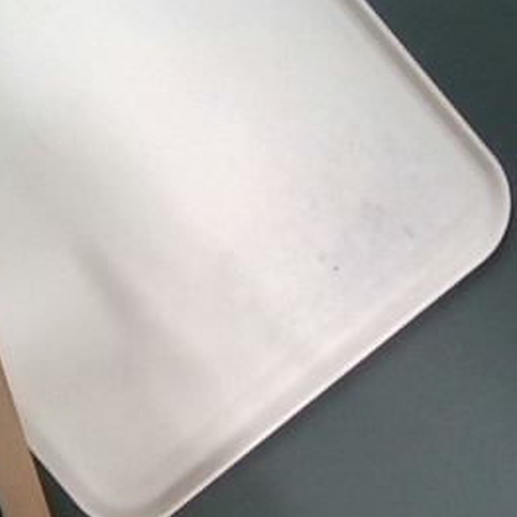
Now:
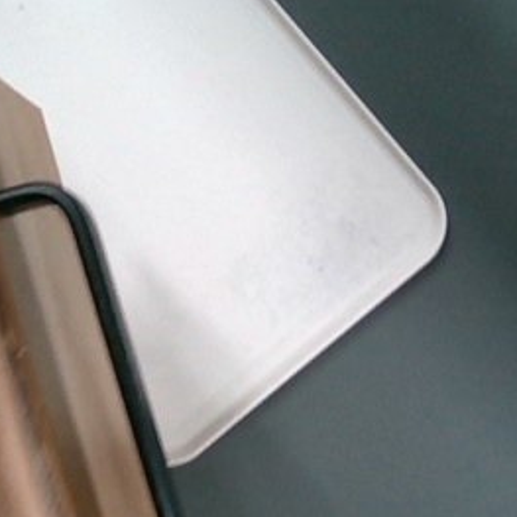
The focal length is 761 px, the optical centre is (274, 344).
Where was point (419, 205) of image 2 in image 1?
[472, 181]
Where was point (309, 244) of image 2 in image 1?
[321, 235]
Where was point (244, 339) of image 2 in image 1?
[232, 361]
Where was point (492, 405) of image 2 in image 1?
out of view
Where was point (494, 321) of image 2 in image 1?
out of view
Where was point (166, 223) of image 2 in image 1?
[126, 204]
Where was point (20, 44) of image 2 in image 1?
out of view
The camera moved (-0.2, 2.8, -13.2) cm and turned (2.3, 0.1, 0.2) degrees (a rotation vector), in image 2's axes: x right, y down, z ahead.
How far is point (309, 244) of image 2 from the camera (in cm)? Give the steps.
Match in image 1: (321, 235)
Lens distortion: small
Without the rotation = (321, 235) rotated by (-2.3, -0.1, -0.2) degrees = (319, 266)
Disparity in y = 266 − 244 = 22 px
Pixels from centre = 266 − 344 = -78 px
Depth = (focal length × move down − pixels from centre × move ahead) ÷ disparity = (761 × 2.8 − (-78) × (-13.2)) ÷ 22 = (2130.8 − 1029.6) ÷ 22 = 1101.2 ÷ 22 = 50.1 cm
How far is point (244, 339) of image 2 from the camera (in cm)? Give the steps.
Match in image 1: (232, 361)
Lens distortion: small
Without the rotation = (232, 361) rotated by (-2.3, -0.1, -0.2) degrees = (231, 392)
Disparity in y = 392 − 339 = 53 px
Pixels from centre = 392 − 344 = 48 px
Depth = (focal length × move down − pixels from centre × move ahead) ÷ disparity = (761 × 2.8 − 48 × (-13.2)) ÷ 53 = (2130.8 − (-633.6)) ÷ 53 = 2764.4 ÷ 53 = 52.2 cm
